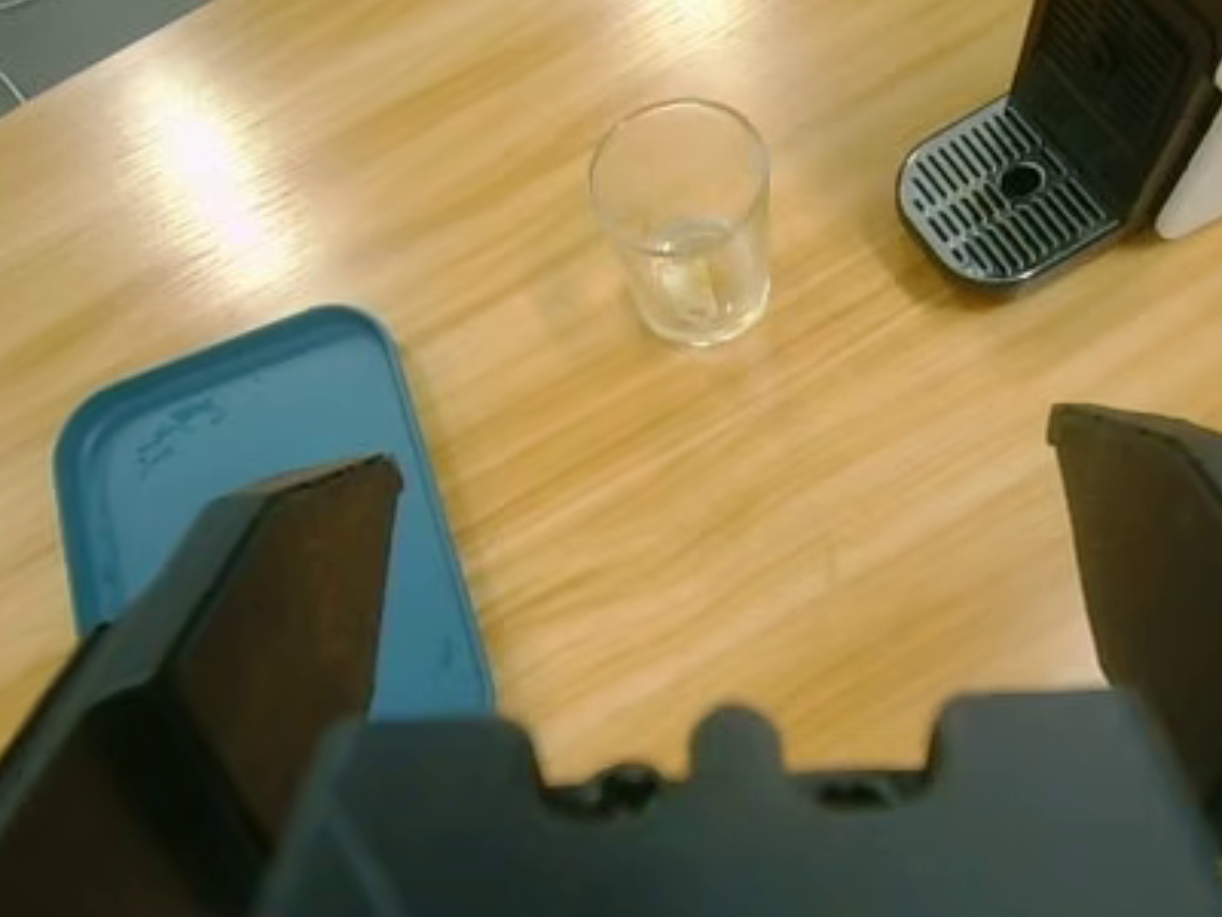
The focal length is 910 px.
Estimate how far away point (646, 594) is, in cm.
39.4
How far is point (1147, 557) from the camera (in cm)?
10.1
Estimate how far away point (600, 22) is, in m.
0.48
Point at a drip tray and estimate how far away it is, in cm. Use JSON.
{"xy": [994, 206], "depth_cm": 40.1}
